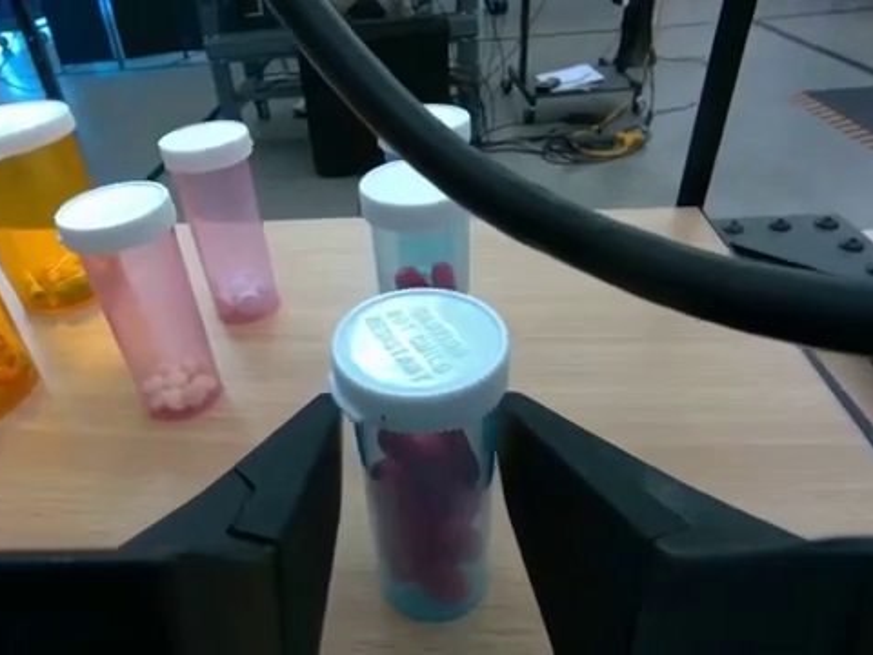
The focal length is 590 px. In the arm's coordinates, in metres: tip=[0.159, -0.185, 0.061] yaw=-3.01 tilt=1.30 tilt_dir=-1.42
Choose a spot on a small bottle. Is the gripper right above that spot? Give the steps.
Small bottle: pixel (421, 457)
Going straight down, the gripper lands at: (435, 426)
Error right in the picture ≈ -0.003 m
Error up in the picture ≈ -0.018 m
Picture right, in the arm's axes = (cos(yaw), sin(yaw)) = (cos(-3.01), sin(-3.01)) = (-0.991, -0.131)
Picture up, in the arm's axes = (-sin(yaw), cos(yaw)) = (0.131, -0.991)
Move = error right × picture right + error up × picture up = -0.003 × (-0.991, -0.131) + (-0.018) × (0.131, -0.991) = (0.001, 0.018) m
Goal = tip + move = (0.159, -0.185) + (0.001, 0.018) = (0.160, -0.167) m
Length of the move = √(0.001² + 0.018²) = 0.018 m
Lined up (within 0.02 m)? 0.018 < 0.02, so yes
